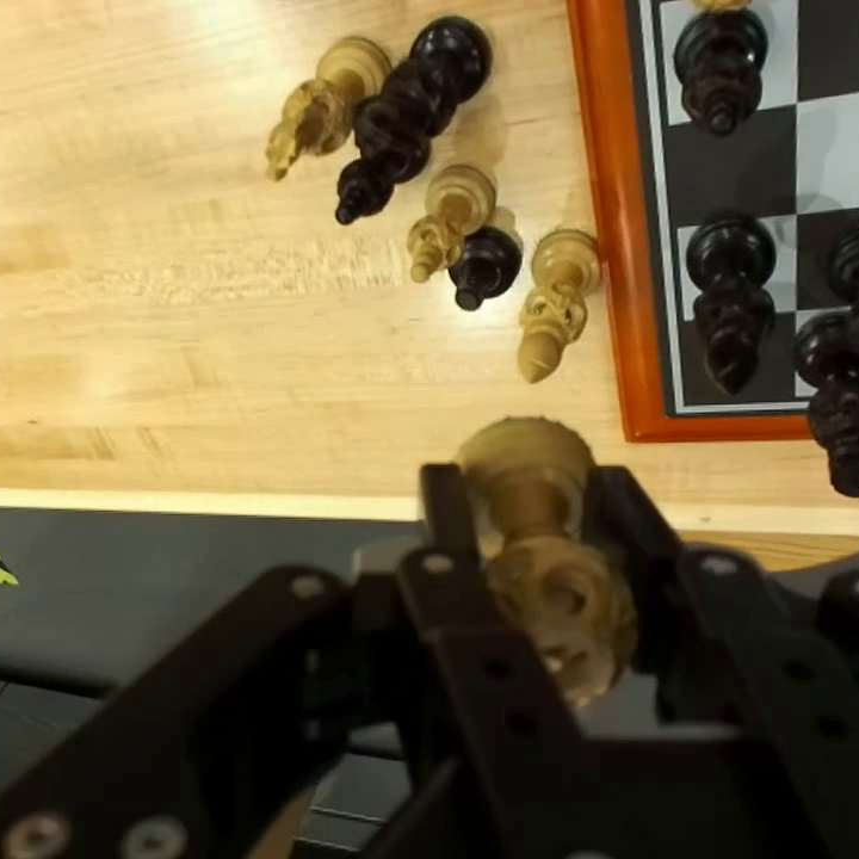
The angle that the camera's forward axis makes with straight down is 42°.
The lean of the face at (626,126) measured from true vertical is 83°.
